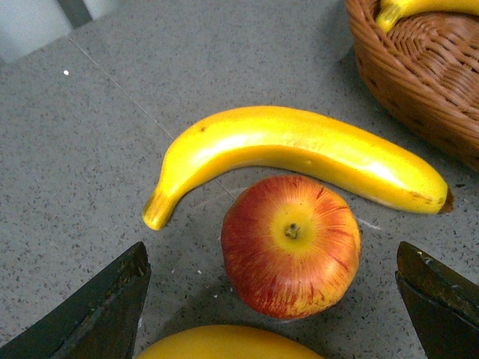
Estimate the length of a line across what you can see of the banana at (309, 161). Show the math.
True size: about 16.1 cm
Edges: (161, 170), (416, 155)
Size in pixels = sqrt((416 - 161)^2 + (170 - 155)^2) = 255 px
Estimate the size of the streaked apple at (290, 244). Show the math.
True size: about 6.4 cm
Edges: (283, 176), (299, 318)
Size in pixels = sqrt((299 - 283)^2 + (318 - 176)^2) = 143 px
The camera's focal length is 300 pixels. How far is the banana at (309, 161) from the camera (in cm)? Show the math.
Distance = focal length * true size / size in pixels = 300 * 16.1 / 255 = 18.9 cm
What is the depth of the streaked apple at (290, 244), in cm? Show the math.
Distance = focal length * true size / size in pixels = 300 * 6.4 / 143 = 13.4 cm
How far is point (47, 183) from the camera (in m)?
0.219
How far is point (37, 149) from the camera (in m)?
0.234
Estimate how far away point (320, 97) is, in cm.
25.1
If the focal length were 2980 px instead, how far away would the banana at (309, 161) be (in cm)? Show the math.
Distance = focal length * true size / size in pixels = 2980 * 16.1 / 255 = 188.1 cm
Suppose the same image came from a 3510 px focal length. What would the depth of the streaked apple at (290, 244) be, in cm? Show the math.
Distance = focal length * true size / size in pixels = 3510 * 6.4 / 143 = 157.1 cm
